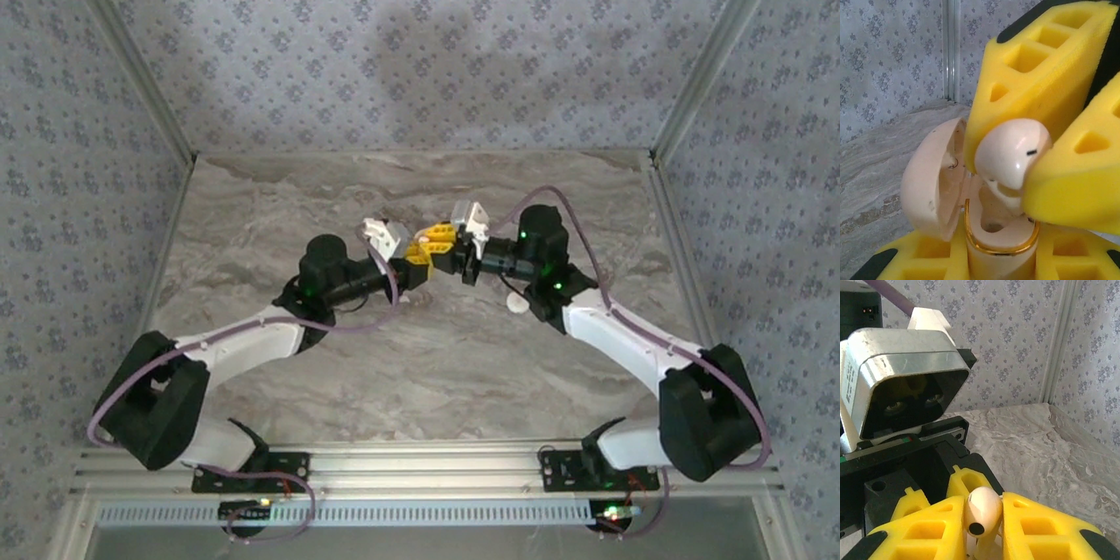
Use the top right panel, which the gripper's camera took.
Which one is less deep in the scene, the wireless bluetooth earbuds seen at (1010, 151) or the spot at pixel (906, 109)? wireless bluetooth earbuds seen at (1010, 151)
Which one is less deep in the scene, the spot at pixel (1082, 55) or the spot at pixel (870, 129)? spot at pixel (1082, 55)
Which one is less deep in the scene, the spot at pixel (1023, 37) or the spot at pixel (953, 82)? spot at pixel (1023, 37)
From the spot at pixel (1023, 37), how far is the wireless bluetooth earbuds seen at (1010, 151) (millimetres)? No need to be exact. 41
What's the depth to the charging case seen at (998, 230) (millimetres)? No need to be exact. 65
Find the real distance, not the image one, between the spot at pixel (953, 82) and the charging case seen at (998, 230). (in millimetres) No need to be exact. 794
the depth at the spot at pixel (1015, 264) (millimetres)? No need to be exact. 58
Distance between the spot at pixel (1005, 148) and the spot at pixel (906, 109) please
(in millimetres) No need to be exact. 702
